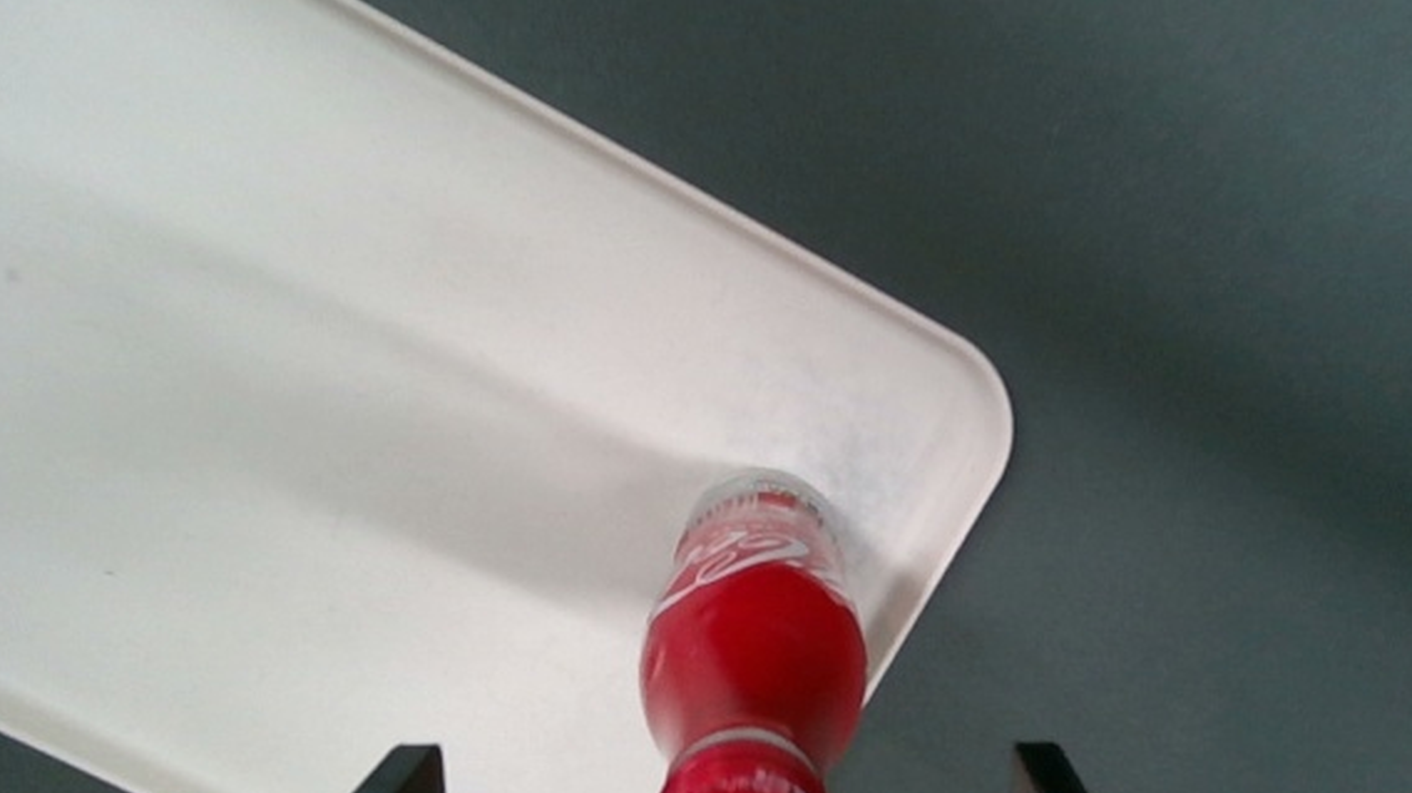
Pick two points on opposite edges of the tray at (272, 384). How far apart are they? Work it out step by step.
Actual size ≈ 27.3 cm
Edge pixels: (128, 789), (521, 92)
Size in the image = √((521 - 128)² + (789 - 92)²) = 800 px
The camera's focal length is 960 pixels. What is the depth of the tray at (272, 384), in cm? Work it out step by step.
Distance from the camera = focal length × actual size / size in the image = 960 × 27.3 / 800 = 32.8 cm
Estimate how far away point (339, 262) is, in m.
0.304
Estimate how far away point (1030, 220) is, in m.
0.309
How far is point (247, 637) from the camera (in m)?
0.322
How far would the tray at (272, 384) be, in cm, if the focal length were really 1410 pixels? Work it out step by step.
Distance from the camera = focal length × actual size / size in the image = 1410 × 27.3 / 800 = 48.1 cm
